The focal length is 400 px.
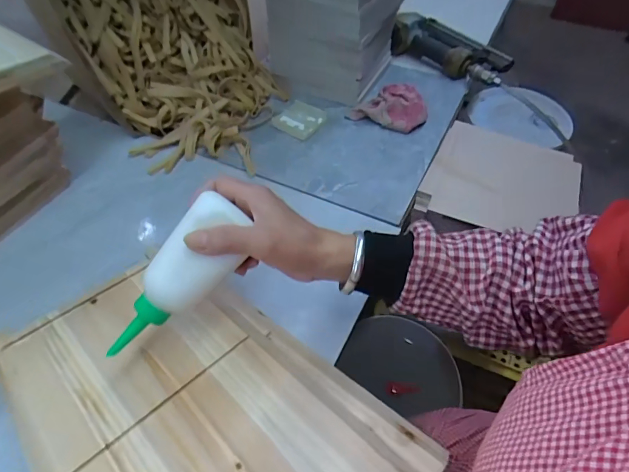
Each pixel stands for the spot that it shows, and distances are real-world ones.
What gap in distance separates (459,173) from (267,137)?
31.1cm

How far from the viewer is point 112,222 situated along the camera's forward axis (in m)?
0.56

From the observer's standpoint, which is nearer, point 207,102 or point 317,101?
point 207,102

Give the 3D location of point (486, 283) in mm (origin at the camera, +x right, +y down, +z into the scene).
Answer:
(147, 41, 338)

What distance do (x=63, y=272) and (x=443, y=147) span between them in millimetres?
581

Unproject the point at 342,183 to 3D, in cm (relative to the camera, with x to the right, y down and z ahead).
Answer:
(4.1, -7.7, 58.1)

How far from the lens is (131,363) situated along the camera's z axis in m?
0.37

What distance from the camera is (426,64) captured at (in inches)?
31.53

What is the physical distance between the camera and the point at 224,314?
416mm

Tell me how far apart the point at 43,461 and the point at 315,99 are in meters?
0.62

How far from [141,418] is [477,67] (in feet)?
2.48

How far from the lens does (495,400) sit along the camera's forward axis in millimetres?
867

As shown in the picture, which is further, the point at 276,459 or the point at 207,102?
the point at 207,102

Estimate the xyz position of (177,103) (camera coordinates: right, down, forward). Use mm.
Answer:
(-226, -219, 656)

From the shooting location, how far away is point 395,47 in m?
0.79

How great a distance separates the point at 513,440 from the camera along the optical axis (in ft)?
0.71

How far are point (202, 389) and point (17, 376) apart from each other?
0.17 metres

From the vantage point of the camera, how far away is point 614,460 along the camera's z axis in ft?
0.53

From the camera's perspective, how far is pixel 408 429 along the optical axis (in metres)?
0.37

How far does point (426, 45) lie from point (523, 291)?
64.4 cm

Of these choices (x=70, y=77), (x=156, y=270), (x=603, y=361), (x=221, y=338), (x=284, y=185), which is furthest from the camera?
(x=70, y=77)

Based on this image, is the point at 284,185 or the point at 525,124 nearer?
the point at 284,185

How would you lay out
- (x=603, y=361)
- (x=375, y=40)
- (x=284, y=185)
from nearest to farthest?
(x=603, y=361), (x=284, y=185), (x=375, y=40)
